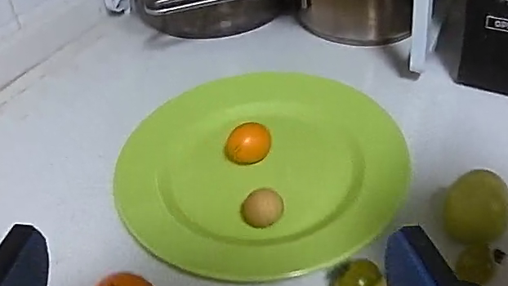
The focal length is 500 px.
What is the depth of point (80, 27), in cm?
61.9
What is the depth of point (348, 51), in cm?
51.4
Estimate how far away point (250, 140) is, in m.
0.380
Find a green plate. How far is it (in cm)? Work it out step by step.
Position in the image: (352, 131)
Endpoints: (114, 205), (407, 149)
Size in the image = sqrt((407 - 114)^2 + (205 - 149)^2) = 298 px
Actual size: about 21.9 cm
Distance = focal length * actual size / size in the image = 500 * 21.9 / 298 = 36.7 cm
